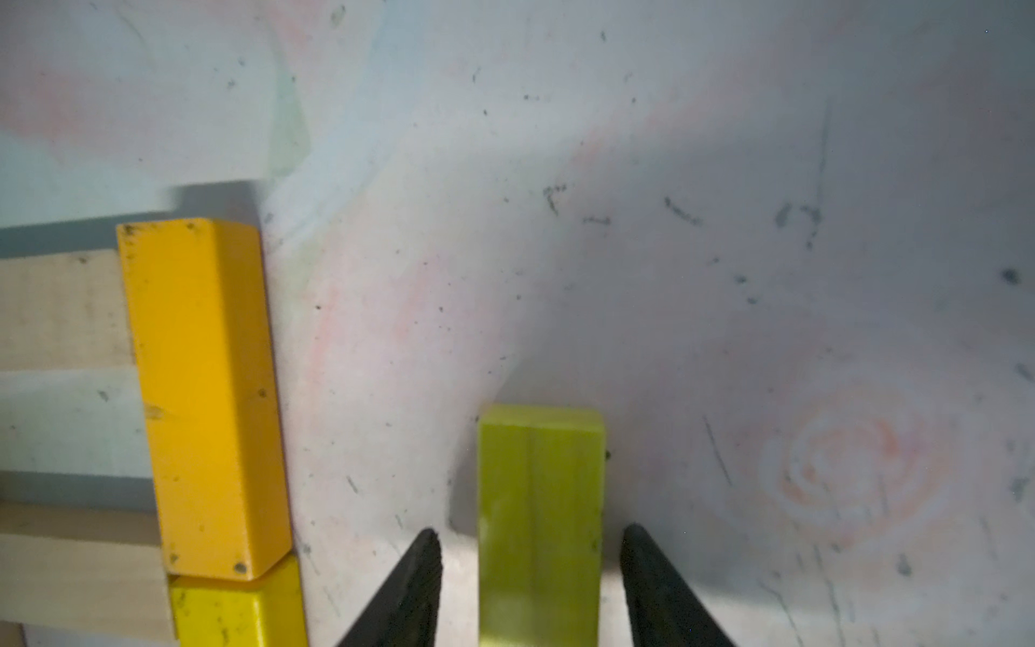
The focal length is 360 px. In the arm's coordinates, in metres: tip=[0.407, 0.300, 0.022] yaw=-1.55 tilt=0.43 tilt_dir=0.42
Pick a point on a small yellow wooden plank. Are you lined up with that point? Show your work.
Small yellow wooden plank: pixel (105, 576)
Spot straight below the gripper: (524, 542)
Offset right in the image ≈ -0.125 m
Offset up in the image ≈ -0.018 m
Image right, in the arm's axes = (cos(yaw), sin(yaw)) = (cos(-1.55), sin(-1.55)) = (0.021, -1.000)
Image up, in the arm's axes = (-sin(yaw), cos(yaw)) = (1.000, 0.021)
Move = offset right × image right + offset up × image up = -0.125 × (0.021, -1.000) + (-0.018) × (1.000, 0.021) = (-0.021, 0.125) m
New position = tip + move = (0.407, 0.300) + (-0.021, 0.125) = (0.386, 0.425) m
Length of the move = √((-0.021)² + 0.125²) = 0.127 m
Lined up (within 0.02 m)? 0.127 ≥ 0.02, so no
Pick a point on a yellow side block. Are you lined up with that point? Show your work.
Yellow side block: pixel (228, 614)
Spot straight below the gripper: (524, 542)
Offset right in the image ≈ -0.083 m
Offset up in the image ≈ -0.023 m
Image right, in the arm's axes = (cos(yaw), sin(yaw)) = (cos(-1.55), sin(-1.55)) = (0.021, -1.000)
Image up, in the arm's axes = (-sin(yaw), cos(yaw)) = (1.000, 0.021)
Move = offset right × image right + offset up × image up = -0.083 × (0.021, -1.000) + (-0.023) × (1.000, 0.021) = (-0.025, 0.083) m
New position = tip + move = (0.407, 0.300) + (-0.025, 0.083) = (0.382, 0.383) m
Length of the move = √((-0.025)² + 0.083²) = 0.087 m
Lined up (within 0.02 m)? 0.087 ≥ 0.02, so no
